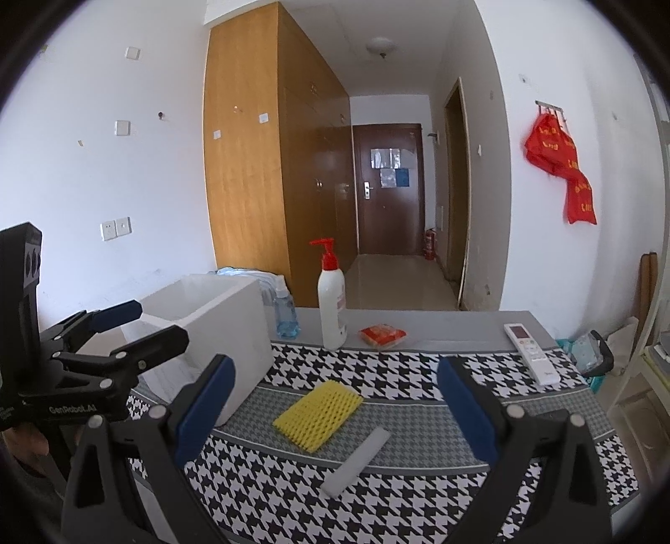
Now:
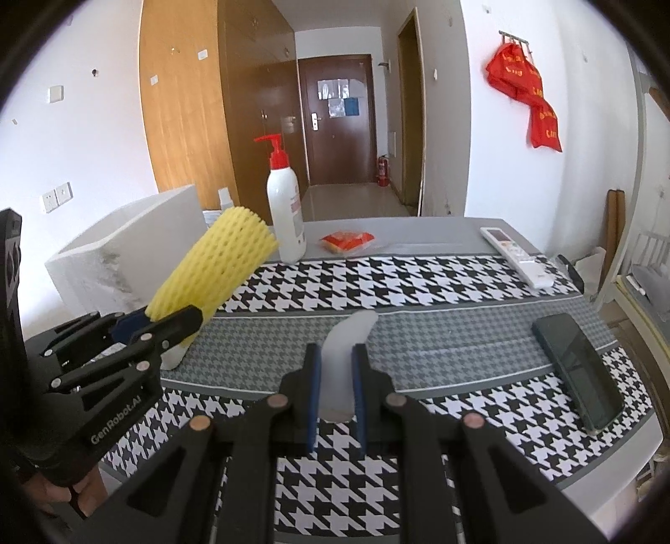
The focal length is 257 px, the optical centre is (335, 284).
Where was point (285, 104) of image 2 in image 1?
[339, 171]
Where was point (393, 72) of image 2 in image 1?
[441, 144]
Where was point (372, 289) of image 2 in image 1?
[396, 382]
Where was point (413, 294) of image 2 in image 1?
[430, 389]
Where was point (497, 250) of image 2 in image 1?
[515, 347]
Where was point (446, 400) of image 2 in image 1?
[436, 478]
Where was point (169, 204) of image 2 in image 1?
[237, 296]
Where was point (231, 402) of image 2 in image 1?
[268, 457]
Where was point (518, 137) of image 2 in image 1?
[555, 213]
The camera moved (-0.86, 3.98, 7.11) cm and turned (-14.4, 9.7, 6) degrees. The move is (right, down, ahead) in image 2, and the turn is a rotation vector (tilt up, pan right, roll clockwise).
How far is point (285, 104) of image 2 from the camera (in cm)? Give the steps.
In image 1: (339, 171)
Lens distortion: too large to triangulate
Depth by eye ~ 224.0 cm
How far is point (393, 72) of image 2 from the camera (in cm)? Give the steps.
In image 1: (441, 144)
Lens distortion: too large to triangulate
Depth by eye ~ 215.0 cm
